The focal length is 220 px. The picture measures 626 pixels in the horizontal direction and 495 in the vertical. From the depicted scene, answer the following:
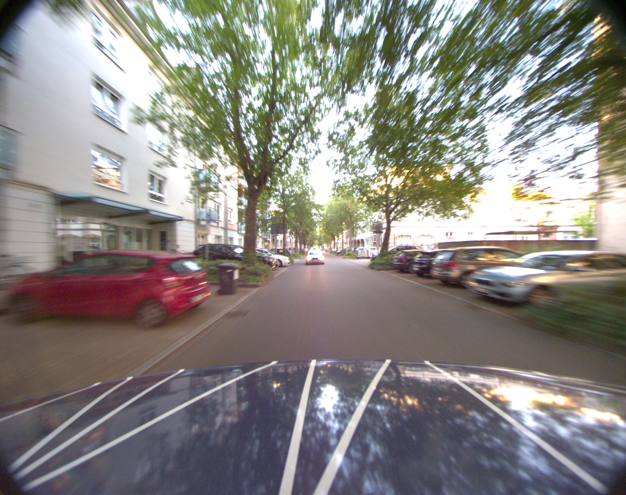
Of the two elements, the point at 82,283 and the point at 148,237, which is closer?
the point at 82,283

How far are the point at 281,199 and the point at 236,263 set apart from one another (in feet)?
32.8

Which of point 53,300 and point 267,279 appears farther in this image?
point 267,279

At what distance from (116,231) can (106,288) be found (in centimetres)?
974

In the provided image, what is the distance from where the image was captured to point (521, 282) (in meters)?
5.50

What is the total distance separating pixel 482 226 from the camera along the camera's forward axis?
106 ft

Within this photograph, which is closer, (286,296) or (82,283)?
(82,283)

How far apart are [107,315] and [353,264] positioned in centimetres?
1988

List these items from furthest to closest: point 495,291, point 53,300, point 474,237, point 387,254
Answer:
point 474,237
point 387,254
point 495,291
point 53,300

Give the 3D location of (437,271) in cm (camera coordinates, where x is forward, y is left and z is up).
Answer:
(903, -508, -88)

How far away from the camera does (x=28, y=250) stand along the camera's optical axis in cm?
683

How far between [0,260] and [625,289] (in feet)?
48.0

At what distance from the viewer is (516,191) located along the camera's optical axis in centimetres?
893

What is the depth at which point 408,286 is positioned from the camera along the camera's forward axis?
9642 millimetres

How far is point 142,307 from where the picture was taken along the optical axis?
4163 millimetres

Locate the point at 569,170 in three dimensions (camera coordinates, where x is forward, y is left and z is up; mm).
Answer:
(8281, -9607, 3007)

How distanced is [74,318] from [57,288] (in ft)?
2.21

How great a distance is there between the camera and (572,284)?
5340mm

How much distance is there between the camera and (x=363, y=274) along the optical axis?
547 inches

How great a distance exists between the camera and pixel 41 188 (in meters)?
7.13

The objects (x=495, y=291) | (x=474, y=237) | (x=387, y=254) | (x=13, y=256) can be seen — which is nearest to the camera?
(x=495, y=291)

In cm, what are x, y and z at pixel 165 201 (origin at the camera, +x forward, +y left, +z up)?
(1312, 891, 290)

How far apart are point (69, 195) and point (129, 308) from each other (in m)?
7.29
